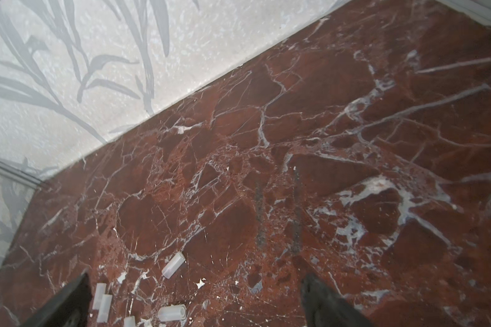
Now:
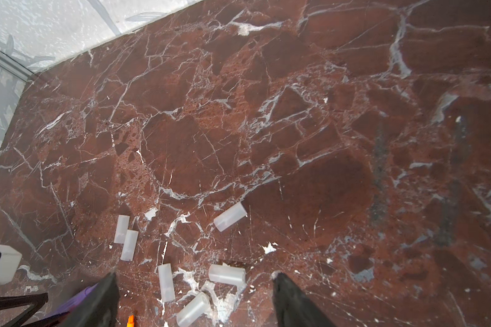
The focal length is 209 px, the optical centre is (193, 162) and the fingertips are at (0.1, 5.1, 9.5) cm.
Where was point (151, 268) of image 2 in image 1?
[120, 325]
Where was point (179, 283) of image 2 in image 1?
out of view
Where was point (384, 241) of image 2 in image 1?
[266, 258]
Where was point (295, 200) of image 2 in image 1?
[214, 242]
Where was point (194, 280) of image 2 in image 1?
[152, 326]
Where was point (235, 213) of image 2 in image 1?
[177, 261]
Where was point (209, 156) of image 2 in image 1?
[161, 221]
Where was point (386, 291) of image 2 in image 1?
[270, 295]
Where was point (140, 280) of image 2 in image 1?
out of view
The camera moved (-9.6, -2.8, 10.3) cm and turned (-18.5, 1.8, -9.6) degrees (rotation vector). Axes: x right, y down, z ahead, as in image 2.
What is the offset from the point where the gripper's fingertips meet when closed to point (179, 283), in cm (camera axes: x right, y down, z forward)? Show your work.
In image 1: out of view, so can't triangulate
Depth by eye ≈ 24.4 cm
Right of the camera ≈ -1.7 cm
Down from the camera ≈ 13.1 cm
Offset = (right, down, depth) − fingertips = (-1.7, 13.1, 24.4) − (0.1, 5.1, 9.5) = (-1.8, 8.0, 14.9) cm
Would the fingertips close on that exact spot? no
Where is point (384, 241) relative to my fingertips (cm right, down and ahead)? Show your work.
In image 1: (266, 258)
Lens distortion: small
With the camera's turn undone = (266, 258) rotated by (18.5, -1.8, 9.6) degrees = (242, 193)
Shift in x = 242 − 384 = -142 px
Pixels from centre = 242 − 193 = 49 px
Depth = (focal length × move right − pixels from centre × move ahead) ÷ shift = (209 × (-9.6) − 49 × 10.3) ÷ (-142) = (-2006.4 − 504.7) ÷ (-142) = -2511.1 ÷ (-142) = 17.7 cm
Right of the camera ≈ 16.2 cm
Down from the camera ≈ 6.2 cm
Offset = (right, down, depth) − fingertips = (16.2, 6.2, 17.7) − (0.1, 5.1, 9.5) = (16.1, 1.1, 8.2) cm
Would the fingertips close on that exact spot? no
